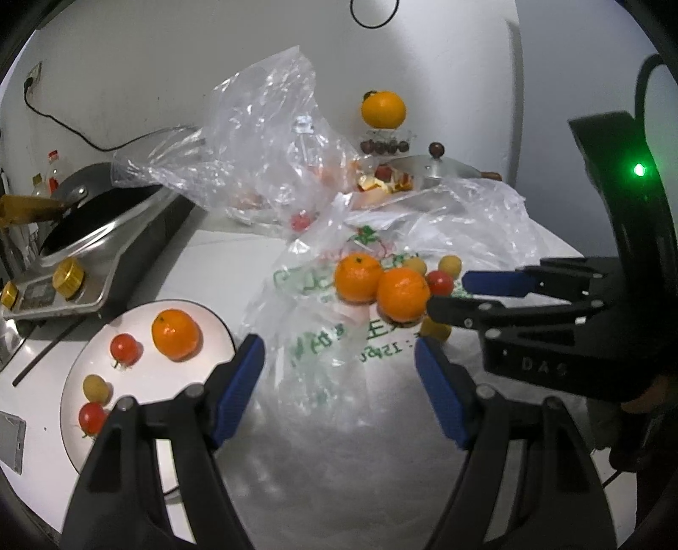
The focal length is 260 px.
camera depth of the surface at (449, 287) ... 222 mm
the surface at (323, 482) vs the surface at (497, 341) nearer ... the surface at (497, 341)
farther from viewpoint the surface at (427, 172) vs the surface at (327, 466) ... the surface at (427, 172)
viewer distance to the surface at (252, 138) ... 283 mm
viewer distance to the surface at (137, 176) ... 301 mm
